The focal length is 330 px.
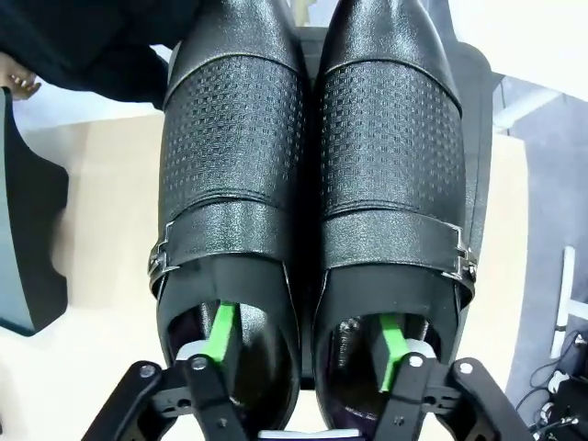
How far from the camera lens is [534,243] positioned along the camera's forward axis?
1.095 m

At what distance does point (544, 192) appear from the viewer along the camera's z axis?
42.92 inches

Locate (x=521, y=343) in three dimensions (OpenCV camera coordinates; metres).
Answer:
(0.944, 0.483, 1.098)

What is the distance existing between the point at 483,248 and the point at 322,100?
0.784 feet

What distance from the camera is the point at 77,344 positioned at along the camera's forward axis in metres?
0.314

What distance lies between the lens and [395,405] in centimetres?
7.9

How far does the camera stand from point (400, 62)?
133 millimetres

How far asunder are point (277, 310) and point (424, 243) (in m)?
0.057

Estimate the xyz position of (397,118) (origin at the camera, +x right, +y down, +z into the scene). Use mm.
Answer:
(41, -44, 124)

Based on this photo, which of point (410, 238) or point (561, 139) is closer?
point (410, 238)

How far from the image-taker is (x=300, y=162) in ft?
0.451

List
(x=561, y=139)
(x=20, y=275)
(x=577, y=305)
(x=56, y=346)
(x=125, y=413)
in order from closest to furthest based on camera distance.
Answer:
1. (x=125, y=413)
2. (x=20, y=275)
3. (x=56, y=346)
4. (x=577, y=305)
5. (x=561, y=139)

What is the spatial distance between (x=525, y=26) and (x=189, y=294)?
477 millimetres

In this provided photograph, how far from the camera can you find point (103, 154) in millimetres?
316

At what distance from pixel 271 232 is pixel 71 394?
396mm

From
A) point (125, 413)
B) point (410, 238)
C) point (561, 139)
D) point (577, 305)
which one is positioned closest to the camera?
point (125, 413)

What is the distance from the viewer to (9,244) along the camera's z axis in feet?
0.774

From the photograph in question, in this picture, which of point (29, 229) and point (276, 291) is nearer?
point (276, 291)

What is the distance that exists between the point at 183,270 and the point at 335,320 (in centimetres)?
5.8

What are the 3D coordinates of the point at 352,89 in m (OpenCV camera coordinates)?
(0.025, -0.060, 0.136)

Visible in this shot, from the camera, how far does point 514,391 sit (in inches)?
43.18

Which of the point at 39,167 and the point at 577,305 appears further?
the point at 577,305

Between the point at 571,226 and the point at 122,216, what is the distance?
157.1 cm
